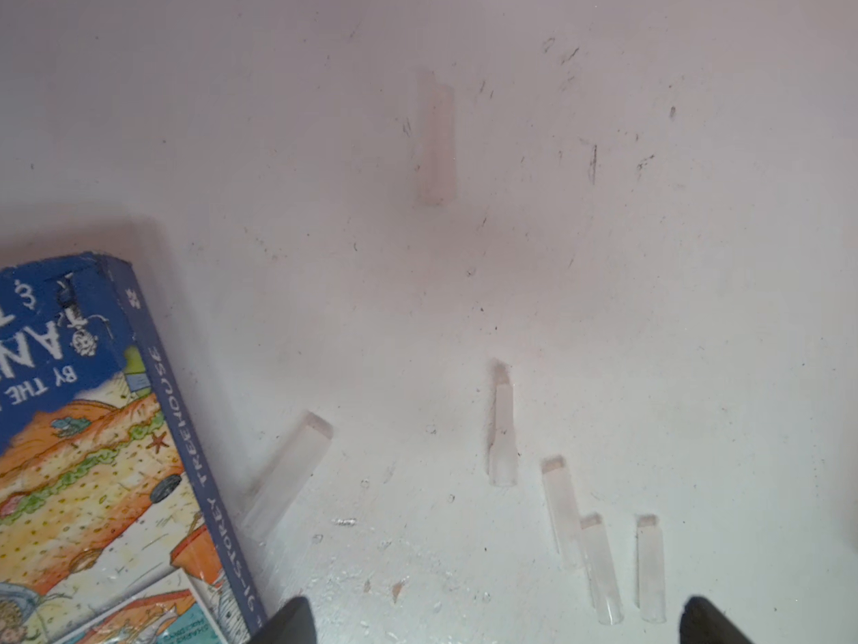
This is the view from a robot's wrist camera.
To get my fingers lined up with the blue book at (16,497), which way and how far do I move sideways in meters? A rough figure will do. Reply in plain English.
=> Taken left-right from the claw, the blue book at (16,497) is located 0.13 m left.
Looking down the gripper's axis, how far ahead of the tips is the blue book at (16,497) in meters? A rough figure will do. Reply in plain English.
=> For the fingertips to be even with the blue book at (16,497), the arm must advance 0.04 m.
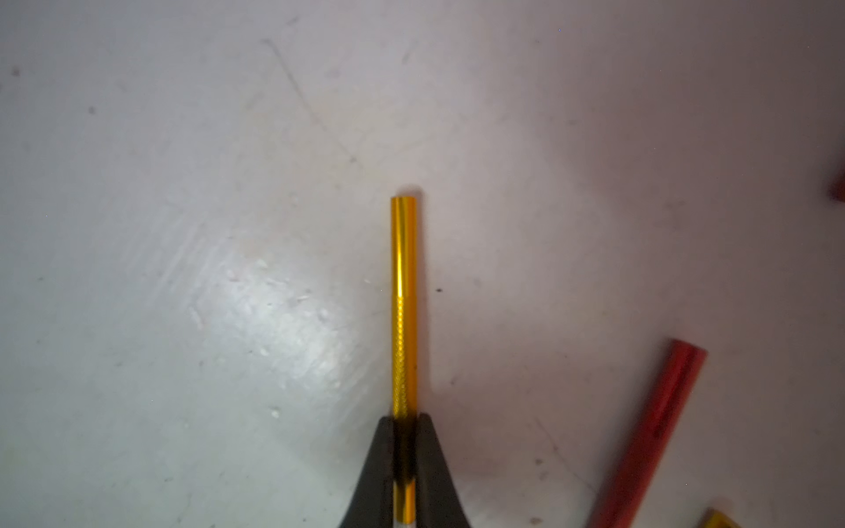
To get my fingers lined up with the red knife at (649,434), which way and how far do I move sideways in meters? A rough figure will do. Reply in plain English.
=> Taken left-right from the claw, the red knife at (649,434) is located 0.07 m right.
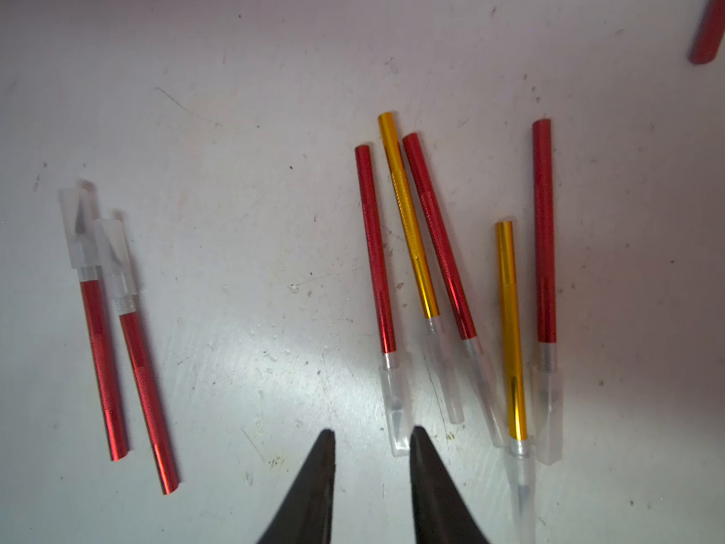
To get my fingers lined up with the nine carving knives at (445,263), which way and how far do I move sideways in meters? A rough figure will do. Reply in plain English.
=> Taken left-right from the claw, the nine carving knives at (445,263) is located 0.03 m right.
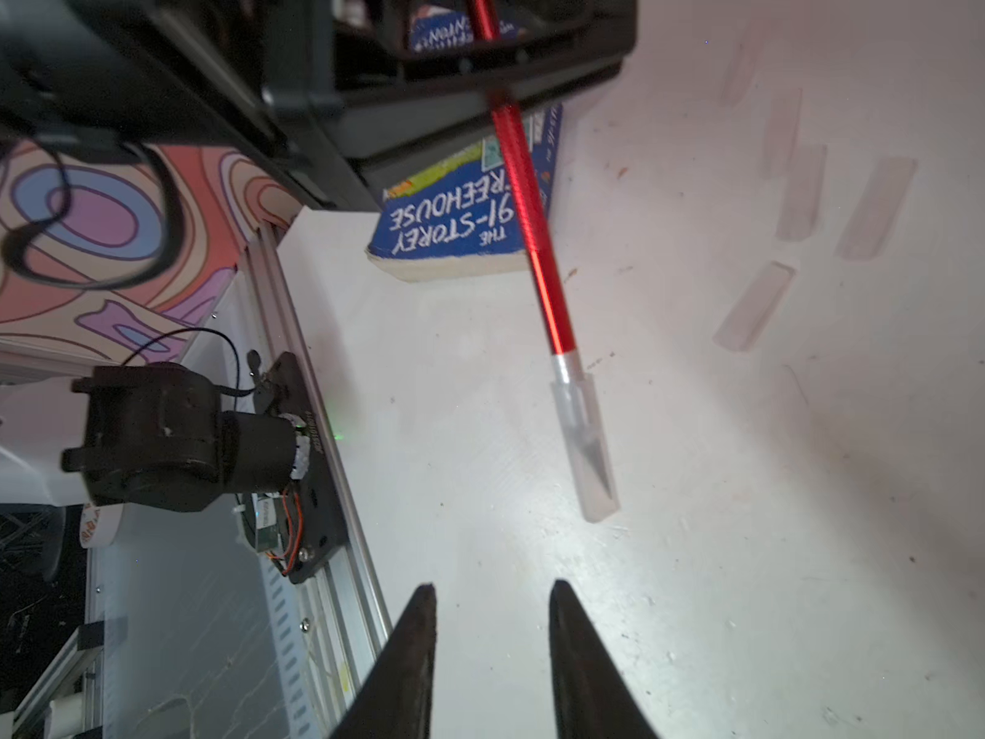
To get my fingers lined up with the knife at (531,237), which way and how far do I move sideways in meters? A rough figure will do. Reply in plain English.
=> Taken left-right from the claw, the knife at (531,237) is located 0.01 m right.
